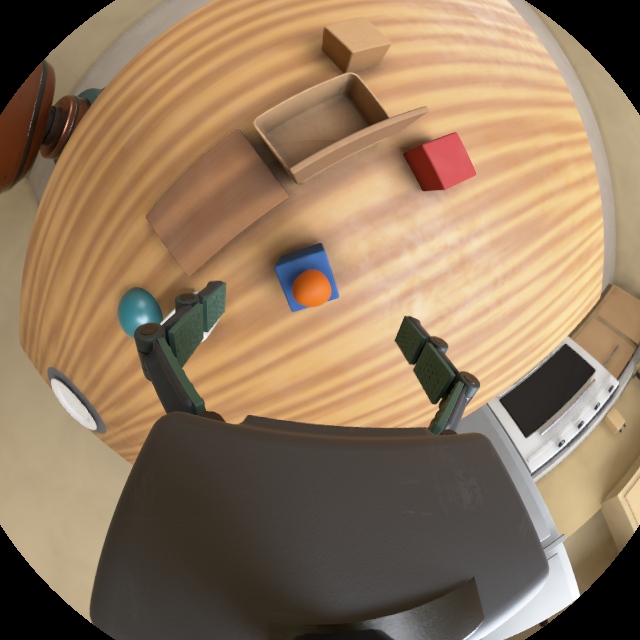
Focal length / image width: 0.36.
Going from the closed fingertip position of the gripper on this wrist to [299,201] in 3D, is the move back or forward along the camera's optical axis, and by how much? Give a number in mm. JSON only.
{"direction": "forward", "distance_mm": 94}

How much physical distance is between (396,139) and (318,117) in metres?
0.105

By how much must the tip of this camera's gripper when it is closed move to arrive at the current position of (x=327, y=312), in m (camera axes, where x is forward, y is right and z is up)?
(0.168, 0.014, 0.006)

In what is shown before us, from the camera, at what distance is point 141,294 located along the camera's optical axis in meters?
0.292

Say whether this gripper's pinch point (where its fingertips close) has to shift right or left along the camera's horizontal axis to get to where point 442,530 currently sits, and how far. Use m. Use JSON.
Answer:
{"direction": "right", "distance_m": 0.026}

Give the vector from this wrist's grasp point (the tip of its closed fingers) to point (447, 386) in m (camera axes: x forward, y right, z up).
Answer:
(-0.057, 0.076, -0.043)

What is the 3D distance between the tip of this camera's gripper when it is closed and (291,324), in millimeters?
180

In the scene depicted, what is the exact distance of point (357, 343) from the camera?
366 mm

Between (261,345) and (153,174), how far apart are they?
32.3 centimetres

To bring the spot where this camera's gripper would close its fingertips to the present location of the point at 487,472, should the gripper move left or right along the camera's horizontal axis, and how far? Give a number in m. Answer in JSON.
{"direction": "right", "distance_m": 0.045}

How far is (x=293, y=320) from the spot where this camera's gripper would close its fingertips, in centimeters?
17.6

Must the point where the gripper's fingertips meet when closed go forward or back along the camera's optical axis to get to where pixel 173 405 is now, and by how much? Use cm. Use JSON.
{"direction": "back", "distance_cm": 10.6}

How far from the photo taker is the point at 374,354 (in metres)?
0.379

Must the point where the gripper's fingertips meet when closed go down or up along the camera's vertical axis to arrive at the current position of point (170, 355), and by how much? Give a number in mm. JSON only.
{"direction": "down", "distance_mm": 19}

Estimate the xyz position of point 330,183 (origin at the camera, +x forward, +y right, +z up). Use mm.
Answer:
(255, 13, 173)

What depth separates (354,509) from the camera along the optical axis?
0.099 ft

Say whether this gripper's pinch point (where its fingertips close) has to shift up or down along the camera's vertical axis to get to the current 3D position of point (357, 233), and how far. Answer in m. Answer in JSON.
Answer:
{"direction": "up", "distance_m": 0.110}

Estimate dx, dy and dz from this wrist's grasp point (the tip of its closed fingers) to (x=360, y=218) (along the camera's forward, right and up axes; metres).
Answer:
(0.107, 0.056, 0.128)

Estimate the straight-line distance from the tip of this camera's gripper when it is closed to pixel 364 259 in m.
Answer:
0.167

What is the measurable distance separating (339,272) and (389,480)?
292mm
